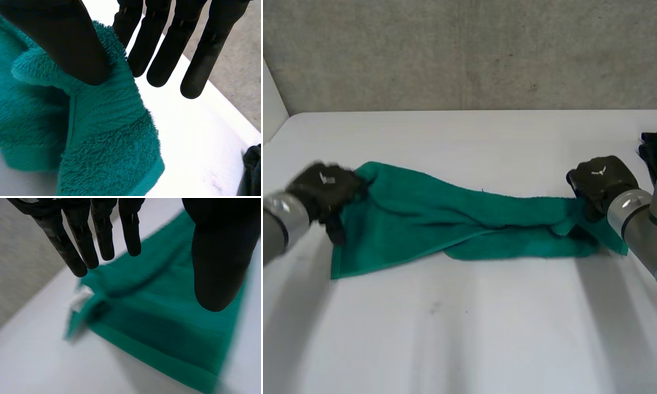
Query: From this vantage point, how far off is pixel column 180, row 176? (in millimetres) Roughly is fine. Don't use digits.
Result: two hundred twenty-seven millimetres
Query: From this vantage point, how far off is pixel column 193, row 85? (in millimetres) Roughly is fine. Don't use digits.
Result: one hundred seventeen millimetres
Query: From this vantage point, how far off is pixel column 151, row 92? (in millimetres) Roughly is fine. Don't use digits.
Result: three hundred fifteen millimetres
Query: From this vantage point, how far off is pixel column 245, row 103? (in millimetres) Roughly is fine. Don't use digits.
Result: five hundred fifty-three millimetres
